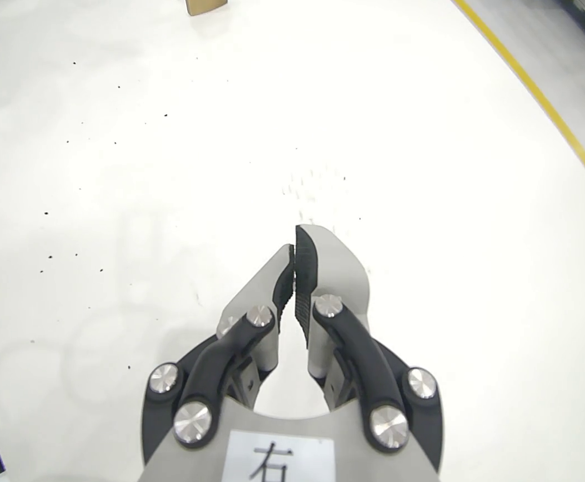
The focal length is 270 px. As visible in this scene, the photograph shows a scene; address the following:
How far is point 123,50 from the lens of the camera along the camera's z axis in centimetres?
23.4

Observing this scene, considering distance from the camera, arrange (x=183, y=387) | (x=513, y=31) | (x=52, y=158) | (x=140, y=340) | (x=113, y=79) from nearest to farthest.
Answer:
(x=183, y=387) < (x=140, y=340) < (x=52, y=158) < (x=113, y=79) < (x=513, y=31)

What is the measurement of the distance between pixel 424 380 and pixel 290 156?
19.0cm

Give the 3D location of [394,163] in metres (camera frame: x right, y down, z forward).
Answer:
(0.091, -0.069, 0.235)

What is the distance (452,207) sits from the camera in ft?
0.757

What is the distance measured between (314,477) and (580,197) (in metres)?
0.368

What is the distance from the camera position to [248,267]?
0.190m

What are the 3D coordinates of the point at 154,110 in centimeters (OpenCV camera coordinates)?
(-11.7, -11.3, 21.9)

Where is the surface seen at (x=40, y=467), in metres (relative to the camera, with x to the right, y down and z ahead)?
(-0.155, 0.140, 0.139)

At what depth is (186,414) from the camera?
2.24 inches

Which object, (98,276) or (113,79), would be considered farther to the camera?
(113,79)

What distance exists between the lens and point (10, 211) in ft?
0.588

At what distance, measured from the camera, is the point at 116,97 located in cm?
21.8

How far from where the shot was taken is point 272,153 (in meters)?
0.221

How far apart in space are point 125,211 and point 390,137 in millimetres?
232

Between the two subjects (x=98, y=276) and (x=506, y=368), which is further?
(x=506, y=368)

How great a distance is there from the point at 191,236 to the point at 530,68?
231.4 cm

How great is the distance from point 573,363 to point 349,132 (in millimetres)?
267

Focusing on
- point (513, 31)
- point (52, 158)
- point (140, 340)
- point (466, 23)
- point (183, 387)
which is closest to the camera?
point (183, 387)

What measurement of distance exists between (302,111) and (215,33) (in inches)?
4.98

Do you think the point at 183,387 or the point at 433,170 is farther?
the point at 433,170

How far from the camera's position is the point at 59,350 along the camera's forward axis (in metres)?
0.160

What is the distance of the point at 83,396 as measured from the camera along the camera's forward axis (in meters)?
0.154
